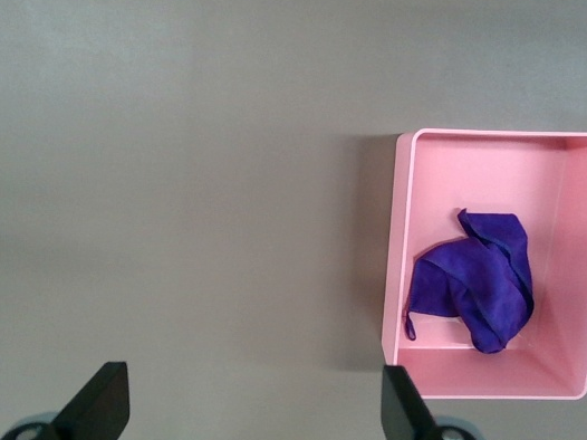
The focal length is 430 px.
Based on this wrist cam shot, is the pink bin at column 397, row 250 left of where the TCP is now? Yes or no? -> No.
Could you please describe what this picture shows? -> A crumpled purple cloth lies in a pink bin on a plain grey surface, with two dark gripper fingers visible at the bottom edge.
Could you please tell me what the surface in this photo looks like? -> It is a plain, smooth grey surface.
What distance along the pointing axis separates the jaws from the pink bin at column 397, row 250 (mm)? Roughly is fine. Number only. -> 357
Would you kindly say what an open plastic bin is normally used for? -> Holding or storing things
